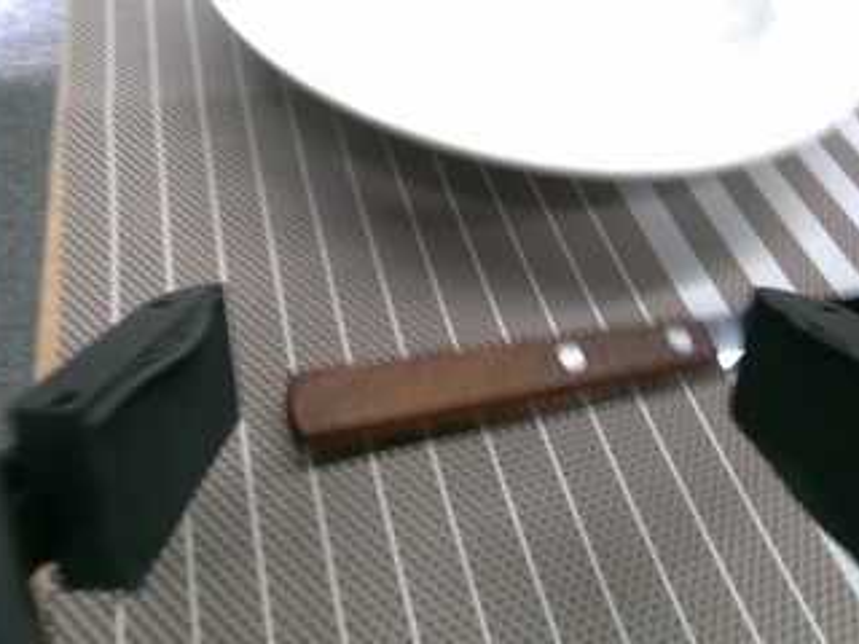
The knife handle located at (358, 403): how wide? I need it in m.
0.015
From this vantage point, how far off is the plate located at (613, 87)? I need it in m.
0.187
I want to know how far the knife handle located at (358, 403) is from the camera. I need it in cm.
12.3
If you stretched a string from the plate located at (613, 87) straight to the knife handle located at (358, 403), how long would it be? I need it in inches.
5.3
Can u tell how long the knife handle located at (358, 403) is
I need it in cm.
10.3
